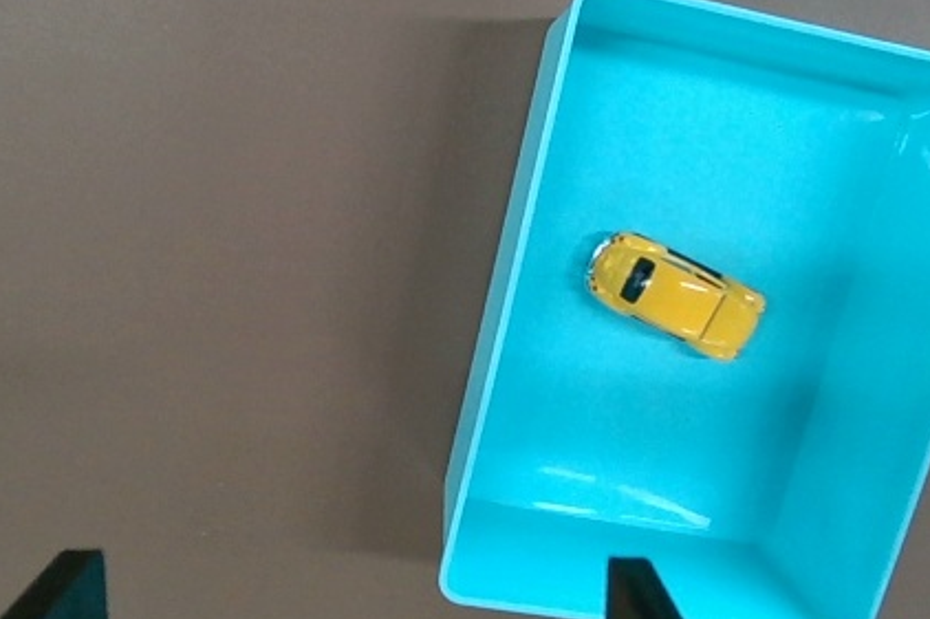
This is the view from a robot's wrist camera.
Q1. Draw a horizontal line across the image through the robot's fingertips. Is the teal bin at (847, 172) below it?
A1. No

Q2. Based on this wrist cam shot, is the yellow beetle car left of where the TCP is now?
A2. No

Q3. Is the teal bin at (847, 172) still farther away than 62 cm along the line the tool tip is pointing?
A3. No

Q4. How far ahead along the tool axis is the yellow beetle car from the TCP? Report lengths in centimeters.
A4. 32.0

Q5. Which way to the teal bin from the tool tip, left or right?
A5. right

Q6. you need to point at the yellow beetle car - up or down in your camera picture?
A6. up

